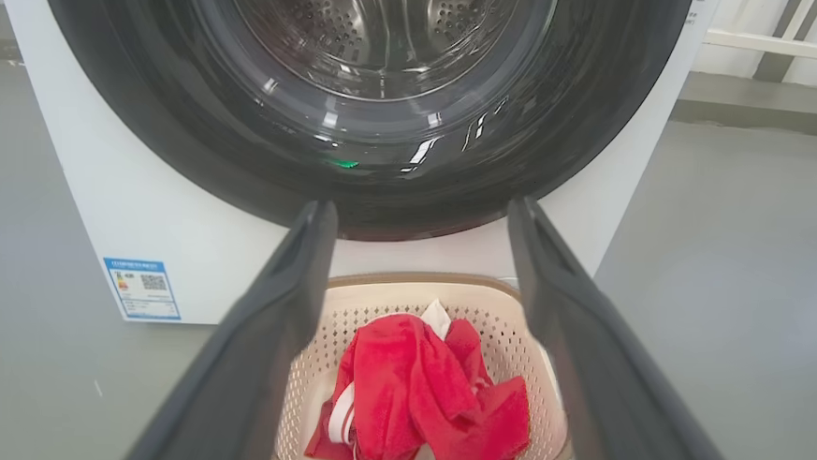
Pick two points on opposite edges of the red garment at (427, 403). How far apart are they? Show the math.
Real size: about 22.2 cm
Edges: (339, 368), (527, 443)
Size in pixels = sqrt((527 - 339)^2 + (443 - 368)^2) = 202 px
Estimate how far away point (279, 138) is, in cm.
43.2
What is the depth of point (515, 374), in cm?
56.6
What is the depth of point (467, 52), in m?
0.446
